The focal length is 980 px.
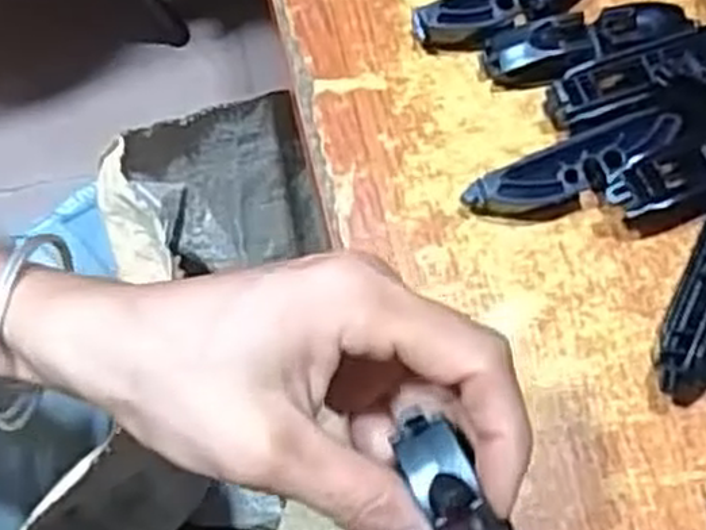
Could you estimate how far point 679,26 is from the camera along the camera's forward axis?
35.6 centimetres

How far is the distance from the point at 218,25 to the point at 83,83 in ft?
0.53

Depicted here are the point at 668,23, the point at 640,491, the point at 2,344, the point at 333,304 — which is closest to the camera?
the point at 333,304

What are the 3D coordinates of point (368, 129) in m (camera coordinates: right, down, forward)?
(0.006, -0.049, 0.355)

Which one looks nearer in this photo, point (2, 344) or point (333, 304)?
point (333, 304)

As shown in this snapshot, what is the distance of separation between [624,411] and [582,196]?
0.08m

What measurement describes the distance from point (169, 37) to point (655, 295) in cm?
76.2

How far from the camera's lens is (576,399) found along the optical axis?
32.5 cm

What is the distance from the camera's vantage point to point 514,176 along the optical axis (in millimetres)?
332

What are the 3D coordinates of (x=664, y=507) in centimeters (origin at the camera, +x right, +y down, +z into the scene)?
(9.9, 7.7, 31.5)

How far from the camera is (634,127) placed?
0.34 meters

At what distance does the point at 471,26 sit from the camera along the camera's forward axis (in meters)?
0.35

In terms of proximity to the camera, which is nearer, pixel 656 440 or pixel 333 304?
pixel 333 304

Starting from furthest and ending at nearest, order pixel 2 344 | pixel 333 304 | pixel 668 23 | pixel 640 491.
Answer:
pixel 668 23, pixel 640 491, pixel 2 344, pixel 333 304

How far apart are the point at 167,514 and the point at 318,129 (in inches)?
9.83

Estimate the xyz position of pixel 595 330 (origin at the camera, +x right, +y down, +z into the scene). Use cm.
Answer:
(8.2, 2.2, 33.3)

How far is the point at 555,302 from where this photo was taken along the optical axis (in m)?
0.34

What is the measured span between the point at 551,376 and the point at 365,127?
0.11 meters

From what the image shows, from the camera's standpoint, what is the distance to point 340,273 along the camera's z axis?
237mm

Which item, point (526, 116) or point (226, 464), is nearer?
point (226, 464)

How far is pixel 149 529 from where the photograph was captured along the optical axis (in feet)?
1.74

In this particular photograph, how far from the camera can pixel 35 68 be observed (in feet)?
3.43

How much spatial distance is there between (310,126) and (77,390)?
141 mm
